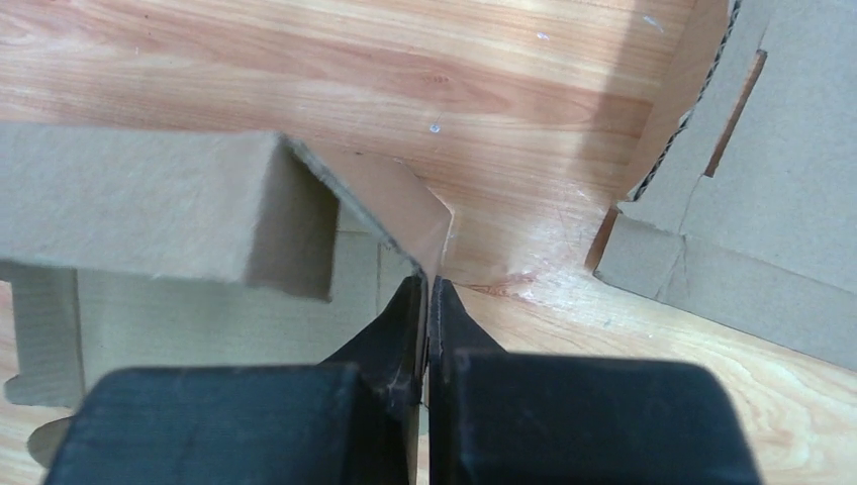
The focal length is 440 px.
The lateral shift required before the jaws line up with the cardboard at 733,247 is 107 mm to the right.
